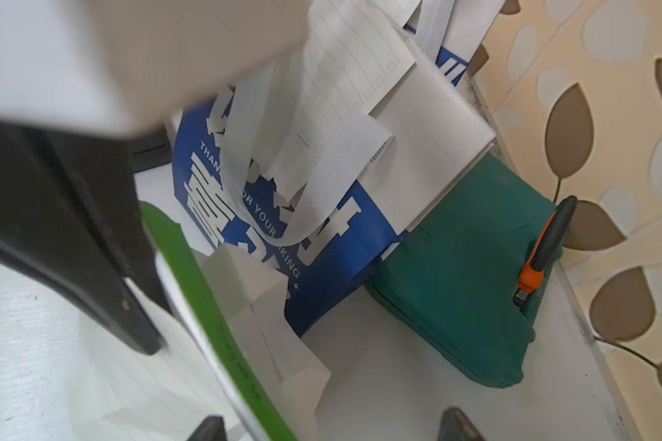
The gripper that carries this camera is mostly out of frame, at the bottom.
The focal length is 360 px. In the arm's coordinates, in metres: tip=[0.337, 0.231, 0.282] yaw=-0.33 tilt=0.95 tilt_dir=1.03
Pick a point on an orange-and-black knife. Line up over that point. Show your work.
Orange-and-black knife: at (545, 244)
Spot straight below the gripper: (241, 425)
Gap right in the picture ≈ 0.301 m
Gap up in the picture ≈ 0.170 m
Picture right, in the arm's axes = (cos(yaw), sin(yaw)) = (cos(-0.33), sin(-0.33)) = (0.946, -0.324)
Picture up, in the arm's axes = (-sin(yaw), cos(yaw)) = (0.324, 0.946)
Move = gap right · picture right + gap up · picture up = 0.301 · (0.946, -0.324) + 0.170 · (0.324, 0.946) = (0.340, 0.063) m
Goal = tip + move = (0.337, 0.231) + (0.340, 0.063) = (0.677, 0.294) m
Distance to move = √(0.340² + 0.063²) = 0.346 m
Lined up to begin with (within 0.02 m)? 0.346 ≥ 0.02, so no
